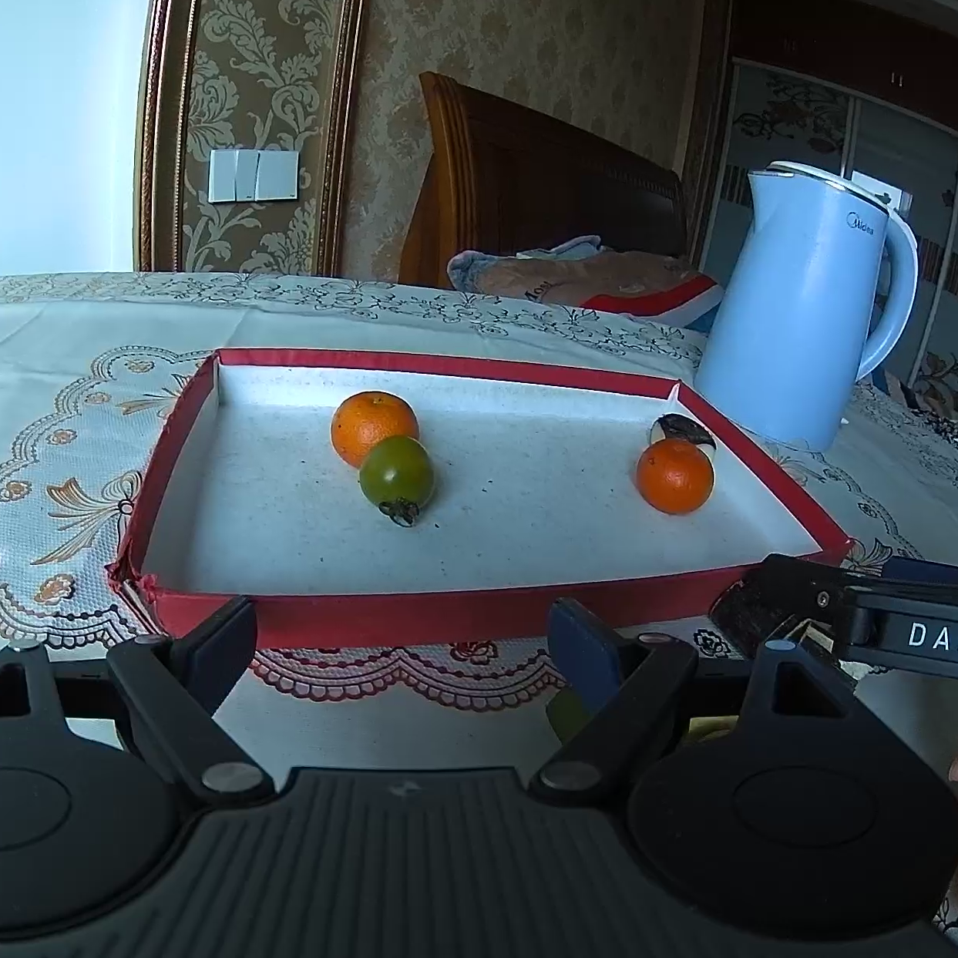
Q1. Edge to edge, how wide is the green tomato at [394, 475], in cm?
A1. 3.3 cm

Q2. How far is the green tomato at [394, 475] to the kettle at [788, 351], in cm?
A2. 36.2 cm

